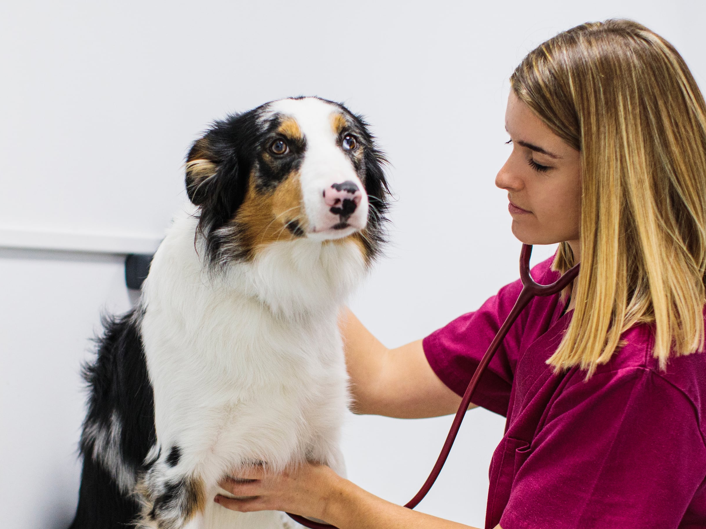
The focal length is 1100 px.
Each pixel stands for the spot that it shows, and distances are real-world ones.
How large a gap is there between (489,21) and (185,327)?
1.46m

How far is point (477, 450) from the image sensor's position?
2566 millimetres

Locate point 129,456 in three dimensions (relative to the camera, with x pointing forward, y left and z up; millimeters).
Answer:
(1564, 321, -276)

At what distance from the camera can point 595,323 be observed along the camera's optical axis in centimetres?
124

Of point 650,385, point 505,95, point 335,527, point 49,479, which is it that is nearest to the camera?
point 650,385

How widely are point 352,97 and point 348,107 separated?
0.26 metres

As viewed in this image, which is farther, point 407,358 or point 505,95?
point 505,95

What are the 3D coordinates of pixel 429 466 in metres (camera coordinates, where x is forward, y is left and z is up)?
(2.45, -0.17, -0.45)

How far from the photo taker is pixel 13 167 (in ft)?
5.58

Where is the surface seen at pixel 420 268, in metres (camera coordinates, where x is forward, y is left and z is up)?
(2.47, -0.15, -0.01)

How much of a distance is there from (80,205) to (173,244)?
295 millimetres

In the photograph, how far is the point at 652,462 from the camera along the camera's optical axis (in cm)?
121

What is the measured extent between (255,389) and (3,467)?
48 cm

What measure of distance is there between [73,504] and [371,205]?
71cm

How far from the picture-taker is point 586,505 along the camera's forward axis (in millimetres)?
1217

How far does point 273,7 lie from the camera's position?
2.19 metres

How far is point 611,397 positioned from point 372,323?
112cm

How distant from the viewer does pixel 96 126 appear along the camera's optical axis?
1.84 metres

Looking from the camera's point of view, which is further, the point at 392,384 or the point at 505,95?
the point at 505,95

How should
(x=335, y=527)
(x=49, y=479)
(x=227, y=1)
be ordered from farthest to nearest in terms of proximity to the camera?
(x=227, y=1) → (x=49, y=479) → (x=335, y=527)

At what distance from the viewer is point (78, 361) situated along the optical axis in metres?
1.80

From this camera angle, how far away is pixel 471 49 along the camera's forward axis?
2.63 metres
